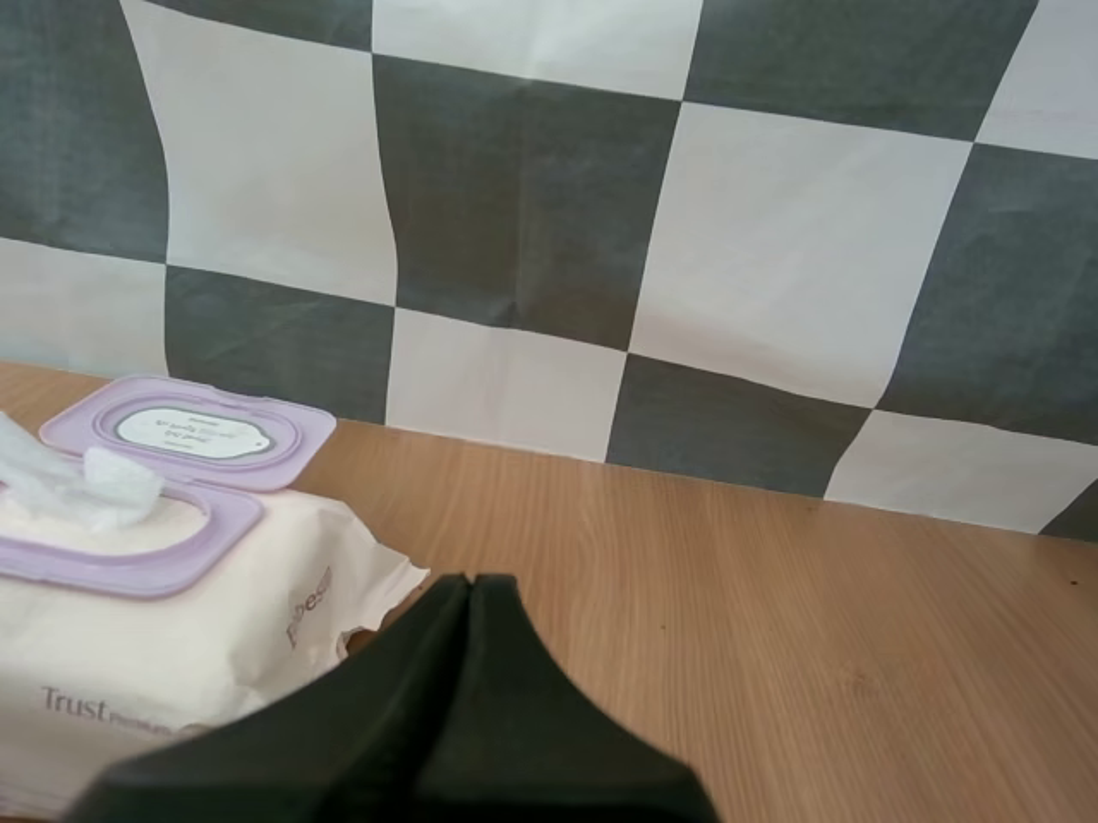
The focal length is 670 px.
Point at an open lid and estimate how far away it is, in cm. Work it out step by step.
Position in the image: (191, 431)
Opposite edges: (71, 407), (312, 457)
Apparent span = sqrt((312 - 71)^2 + (457 - 407)^2) = 246 px
Real span ≈ 11.1 cm
Depth = focal length * real span / apparent span = 670 * 11.1 / 246 = 30.2 cm
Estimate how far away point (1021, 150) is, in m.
0.345
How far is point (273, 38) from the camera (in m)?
0.345
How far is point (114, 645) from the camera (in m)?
0.195
